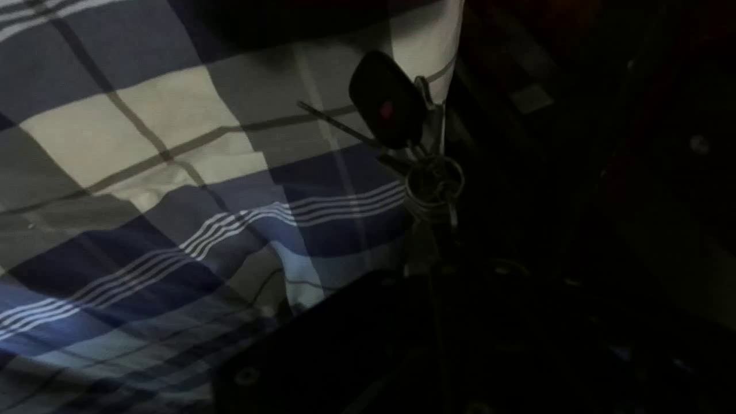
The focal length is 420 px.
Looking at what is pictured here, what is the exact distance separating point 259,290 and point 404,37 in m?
0.428

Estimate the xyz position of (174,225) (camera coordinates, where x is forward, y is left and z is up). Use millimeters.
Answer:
(478, 222, -18)

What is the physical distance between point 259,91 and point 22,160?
0.205 meters

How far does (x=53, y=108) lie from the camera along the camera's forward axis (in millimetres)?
333

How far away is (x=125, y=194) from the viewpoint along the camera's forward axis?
417 mm

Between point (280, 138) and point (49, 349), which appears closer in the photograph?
point (280, 138)

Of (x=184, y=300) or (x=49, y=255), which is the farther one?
(x=184, y=300)

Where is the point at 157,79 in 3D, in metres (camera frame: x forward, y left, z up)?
(0.339, 0.171, 0.104)

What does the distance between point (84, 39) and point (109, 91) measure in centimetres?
4.4

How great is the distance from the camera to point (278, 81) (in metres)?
0.364

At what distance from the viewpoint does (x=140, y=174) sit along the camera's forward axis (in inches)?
15.89

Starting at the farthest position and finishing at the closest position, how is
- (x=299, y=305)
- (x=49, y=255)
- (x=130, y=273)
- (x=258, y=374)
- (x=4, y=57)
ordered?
(x=299, y=305) > (x=130, y=273) > (x=49, y=255) > (x=4, y=57) > (x=258, y=374)

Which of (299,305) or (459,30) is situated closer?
(459,30)

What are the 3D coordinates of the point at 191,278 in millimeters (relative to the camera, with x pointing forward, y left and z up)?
(535, 228, -88)

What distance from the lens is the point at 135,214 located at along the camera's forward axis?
0.444 meters

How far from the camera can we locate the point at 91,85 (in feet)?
1.084

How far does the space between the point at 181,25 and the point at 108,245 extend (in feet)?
0.894

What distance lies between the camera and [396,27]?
35.1cm

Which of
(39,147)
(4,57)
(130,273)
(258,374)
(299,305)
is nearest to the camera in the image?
(258,374)

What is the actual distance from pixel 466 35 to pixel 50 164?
16.12 inches

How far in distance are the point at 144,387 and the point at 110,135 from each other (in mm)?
558

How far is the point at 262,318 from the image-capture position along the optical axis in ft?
2.232

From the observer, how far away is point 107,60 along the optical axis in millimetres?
319
